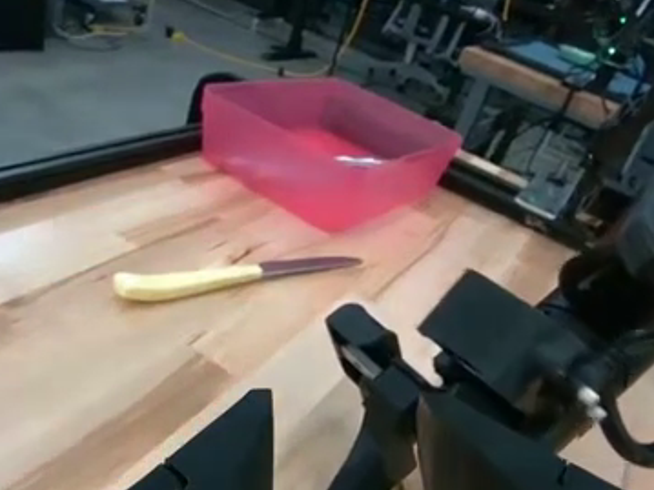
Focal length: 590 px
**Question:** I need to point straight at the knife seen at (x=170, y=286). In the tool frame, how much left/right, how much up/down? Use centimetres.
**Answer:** 9 cm to the left and 6 cm down

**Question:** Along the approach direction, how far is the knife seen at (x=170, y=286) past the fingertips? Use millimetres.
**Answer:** 265 mm

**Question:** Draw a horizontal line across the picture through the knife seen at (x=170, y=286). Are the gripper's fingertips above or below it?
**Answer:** below

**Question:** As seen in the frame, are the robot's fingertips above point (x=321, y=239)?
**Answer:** no

